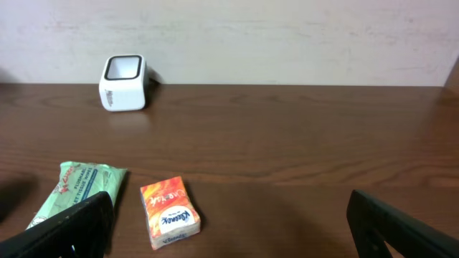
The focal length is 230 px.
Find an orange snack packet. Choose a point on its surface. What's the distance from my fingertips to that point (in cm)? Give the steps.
Where the fingertips would meet: at (226, 213), depth ≈ 9.5 cm
Orange snack packet: at (173, 217), depth ≈ 24.2 cm
Ahead = object depth − fingertip depth = 24.2 − 9.5 = 14.7 cm
Right of the fingertips ≈ -5.6 cm
Down from the fingertips ≈ 5.8 cm
Total distance = √(ahead² + right² + down²) = √(14.7² + (-5.6)² + 5.8²) = 16.8 cm
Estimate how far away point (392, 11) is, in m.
0.495
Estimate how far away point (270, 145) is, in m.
0.389
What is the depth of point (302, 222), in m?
0.268
